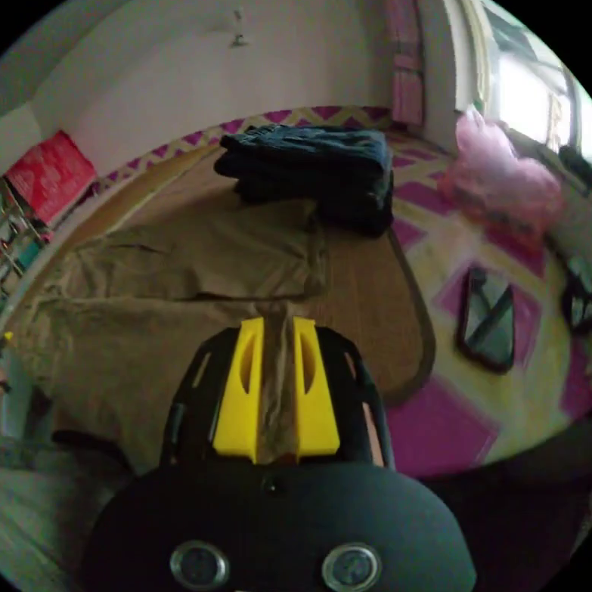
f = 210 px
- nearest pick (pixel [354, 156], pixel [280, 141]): pixel [354, 156]
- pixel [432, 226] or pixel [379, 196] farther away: pixel [432, 226]
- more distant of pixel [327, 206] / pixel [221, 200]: pixel [221, 200]
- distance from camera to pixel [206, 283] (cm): 36.8
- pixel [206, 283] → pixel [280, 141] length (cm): 36.3
